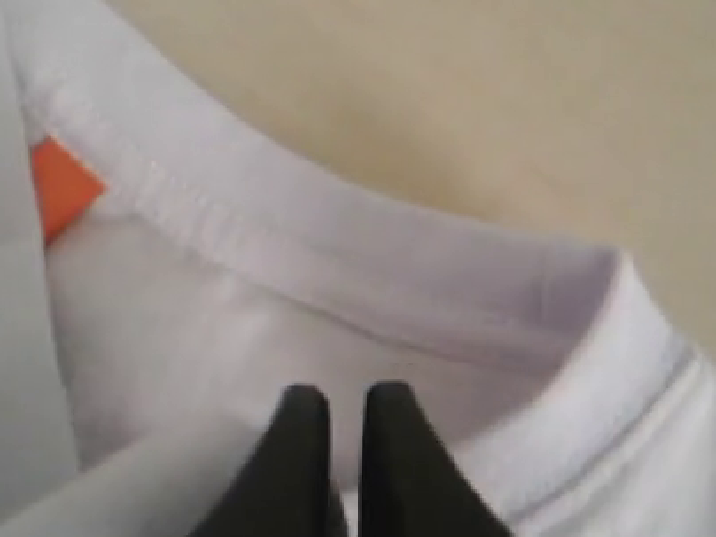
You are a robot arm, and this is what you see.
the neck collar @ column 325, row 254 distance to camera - 0.161 meters.
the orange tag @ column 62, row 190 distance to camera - 0.164 meters.
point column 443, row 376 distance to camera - 0.158 meters.
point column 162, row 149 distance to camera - 0.165 meters.
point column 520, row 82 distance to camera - 0.167 meters.
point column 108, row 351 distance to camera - 0.159 meters.
